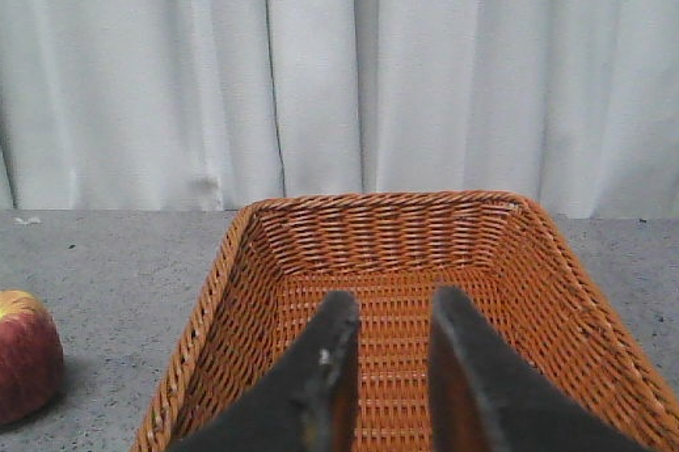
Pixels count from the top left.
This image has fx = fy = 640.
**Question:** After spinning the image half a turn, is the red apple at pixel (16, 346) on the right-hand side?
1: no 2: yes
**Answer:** 2

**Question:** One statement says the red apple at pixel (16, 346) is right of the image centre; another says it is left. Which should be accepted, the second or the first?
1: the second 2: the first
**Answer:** 1

